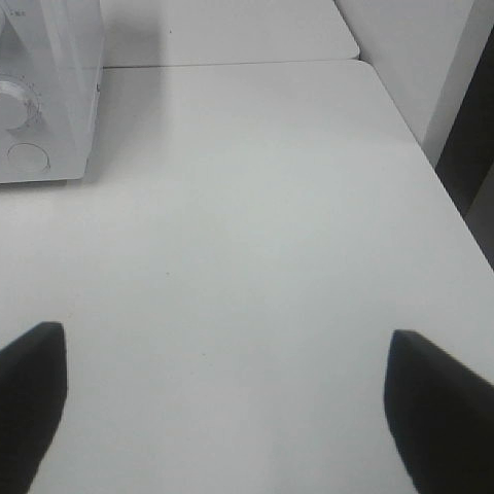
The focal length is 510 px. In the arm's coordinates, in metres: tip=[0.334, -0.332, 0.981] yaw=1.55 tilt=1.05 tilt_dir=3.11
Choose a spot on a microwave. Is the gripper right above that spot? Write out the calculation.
Microwave: pixel (1, 74)
Where the gripper would land: below the image
Error right in the image ~ -0.180 m
Error up in the image ~ 0.311 m
Image right, in the arm's axes = (cos(yaw), sin(yaw)) = (cos(1.55), sin(1.55)) = (0.021, 1.000)
Image up, in the arm's axes = (-sin(yaw), cos(yaw)) = (-1.000, 0.021)
Move = error right * image right + error up * image up = -0.180 * (0.021, 1.000) + 0.311 * (-1.000, 0.021) = (-0.315, -0.173) m
Target = tip + move = (0.334, -0.332) + (-0.315, -0.173) = (0.019, -0.505) m
Distance to move = sqrt((-0.315)**2 + (-0.173)**2) = 0.359 m
Lined up (within 0.02 m)? 0.359 >= 0.02, so no
